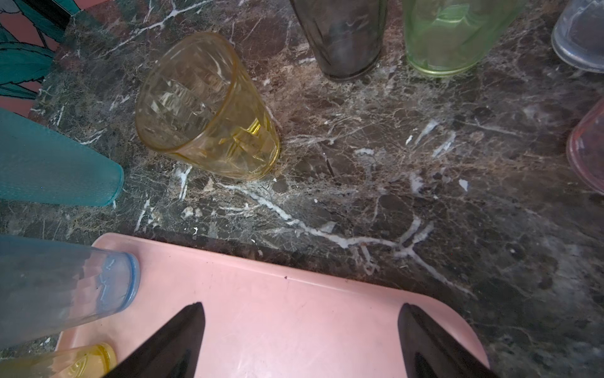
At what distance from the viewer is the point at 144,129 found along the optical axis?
146 mm

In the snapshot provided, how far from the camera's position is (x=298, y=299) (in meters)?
0.169

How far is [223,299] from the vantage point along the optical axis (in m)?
0.191

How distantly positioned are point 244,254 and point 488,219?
0.191 metres

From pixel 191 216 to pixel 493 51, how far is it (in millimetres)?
306

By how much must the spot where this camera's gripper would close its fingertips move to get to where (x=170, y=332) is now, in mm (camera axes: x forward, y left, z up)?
(-19, 45, 5)

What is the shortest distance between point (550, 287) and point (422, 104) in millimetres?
139

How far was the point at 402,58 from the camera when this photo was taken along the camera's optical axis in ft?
0.632

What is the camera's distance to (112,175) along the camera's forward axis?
270 mm

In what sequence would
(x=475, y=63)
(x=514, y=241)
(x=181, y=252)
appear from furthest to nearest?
1. (x=181, y=252)
2. (x=475, y=63)
3. (x=514, y=241)

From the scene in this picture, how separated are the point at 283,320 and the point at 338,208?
0.095m

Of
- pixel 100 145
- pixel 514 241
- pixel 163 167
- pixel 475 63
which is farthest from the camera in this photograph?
pixel 100 145

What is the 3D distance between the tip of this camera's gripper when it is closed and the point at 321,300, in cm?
7.5

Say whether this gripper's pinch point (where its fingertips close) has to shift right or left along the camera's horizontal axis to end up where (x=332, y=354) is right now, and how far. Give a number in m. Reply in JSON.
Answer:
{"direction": "right", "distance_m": 0.024}

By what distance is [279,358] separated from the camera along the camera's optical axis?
164 mm

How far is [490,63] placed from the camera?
0.545ft

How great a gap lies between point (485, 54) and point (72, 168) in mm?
408

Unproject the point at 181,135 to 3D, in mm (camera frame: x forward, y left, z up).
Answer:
(173, 96, 46)

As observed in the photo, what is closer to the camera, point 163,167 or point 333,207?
point 333,207

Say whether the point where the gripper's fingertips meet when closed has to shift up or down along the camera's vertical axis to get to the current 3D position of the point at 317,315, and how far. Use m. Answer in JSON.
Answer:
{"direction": "down", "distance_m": 0.035}

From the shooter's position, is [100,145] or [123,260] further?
[100,145]

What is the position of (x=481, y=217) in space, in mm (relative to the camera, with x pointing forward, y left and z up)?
(145, -125, -14)

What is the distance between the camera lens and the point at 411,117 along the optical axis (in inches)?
6.95

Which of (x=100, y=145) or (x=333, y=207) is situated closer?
(x=333, y=207)

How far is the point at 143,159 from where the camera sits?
0.280m

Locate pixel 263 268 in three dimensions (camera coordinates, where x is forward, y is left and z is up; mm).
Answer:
(181, 31, -58)

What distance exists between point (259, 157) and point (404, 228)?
127 mm
